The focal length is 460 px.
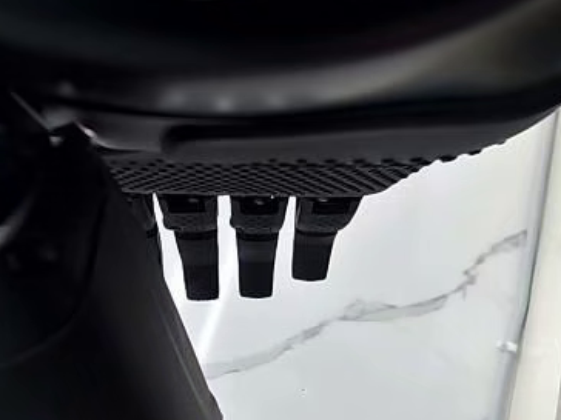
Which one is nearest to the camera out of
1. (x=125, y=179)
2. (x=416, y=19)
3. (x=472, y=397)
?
(x=416, y=19)

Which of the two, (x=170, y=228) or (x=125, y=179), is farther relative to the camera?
(x=170, y=228)

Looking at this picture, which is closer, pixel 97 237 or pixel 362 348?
pixel 97 237

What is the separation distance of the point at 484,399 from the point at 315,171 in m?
0.35

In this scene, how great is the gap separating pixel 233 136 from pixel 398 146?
0.94 inches

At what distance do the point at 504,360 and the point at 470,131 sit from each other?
0.36 meters

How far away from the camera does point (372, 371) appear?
37.9cm

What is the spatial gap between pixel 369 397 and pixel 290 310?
9.7 centimetres

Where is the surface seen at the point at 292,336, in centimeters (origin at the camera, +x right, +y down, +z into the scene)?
(1.0, 11.2, 40.0)

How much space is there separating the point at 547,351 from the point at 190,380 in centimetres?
37.3

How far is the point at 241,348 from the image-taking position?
0.41m

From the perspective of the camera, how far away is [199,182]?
9.3cm

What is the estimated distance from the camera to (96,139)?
0.200ft

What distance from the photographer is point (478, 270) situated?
39.2 cm

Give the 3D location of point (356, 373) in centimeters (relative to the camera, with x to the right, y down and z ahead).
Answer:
(6.3, 13.6, 38.0)

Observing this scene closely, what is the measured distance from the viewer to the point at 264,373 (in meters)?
0.39

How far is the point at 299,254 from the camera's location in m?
0.18

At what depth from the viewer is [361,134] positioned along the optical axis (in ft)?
0.21

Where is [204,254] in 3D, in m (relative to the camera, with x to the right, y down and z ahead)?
(-0.026, 0.016, 0.157)

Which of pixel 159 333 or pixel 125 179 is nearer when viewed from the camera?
pixel 159 333

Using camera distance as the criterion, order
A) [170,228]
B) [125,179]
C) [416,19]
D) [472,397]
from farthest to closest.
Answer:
[472,397] > [170,228] > [125,179] > [416,19]

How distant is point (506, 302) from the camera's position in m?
0.38

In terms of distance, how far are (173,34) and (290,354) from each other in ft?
1.23
